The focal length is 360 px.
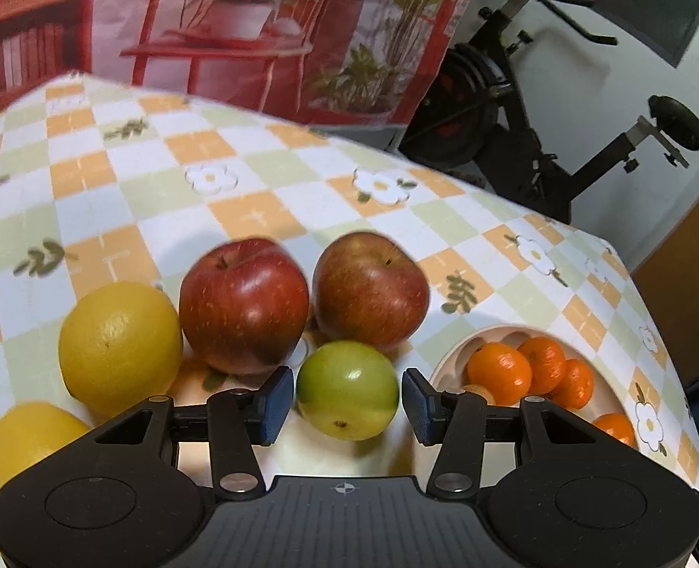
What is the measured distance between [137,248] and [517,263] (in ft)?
1.067

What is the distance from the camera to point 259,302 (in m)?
0.141

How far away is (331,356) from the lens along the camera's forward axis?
14.3 cm

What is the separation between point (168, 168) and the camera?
0.855 ft

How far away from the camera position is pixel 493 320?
0.867ft

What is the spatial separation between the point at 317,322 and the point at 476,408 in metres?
0.112

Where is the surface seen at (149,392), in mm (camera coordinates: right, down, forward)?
(-80, 43, 126)

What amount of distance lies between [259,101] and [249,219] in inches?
27.64

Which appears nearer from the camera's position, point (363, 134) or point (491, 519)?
point (491, 519)

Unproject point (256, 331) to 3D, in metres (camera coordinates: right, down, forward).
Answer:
(-0.037, 0.018, 0.139)

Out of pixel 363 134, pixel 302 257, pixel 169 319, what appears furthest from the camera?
pixel 363 134

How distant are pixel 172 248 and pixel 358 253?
0.122 meters

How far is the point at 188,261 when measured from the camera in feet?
0.692

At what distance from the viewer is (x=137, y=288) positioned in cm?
13.3

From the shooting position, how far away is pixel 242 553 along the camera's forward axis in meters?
0.041

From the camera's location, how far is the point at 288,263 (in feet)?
0.522

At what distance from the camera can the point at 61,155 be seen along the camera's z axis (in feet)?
0.755

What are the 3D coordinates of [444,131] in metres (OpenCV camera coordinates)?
(0.346, -0.555, 1.215)

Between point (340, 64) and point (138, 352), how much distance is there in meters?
0.959

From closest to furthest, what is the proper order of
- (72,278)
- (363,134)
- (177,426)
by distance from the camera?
1. (177,426)
2. (72,278)
3. (363,134)

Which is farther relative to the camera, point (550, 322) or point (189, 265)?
point (550, 322)

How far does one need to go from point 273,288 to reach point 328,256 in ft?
0.154

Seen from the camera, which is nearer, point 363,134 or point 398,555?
point 398,555
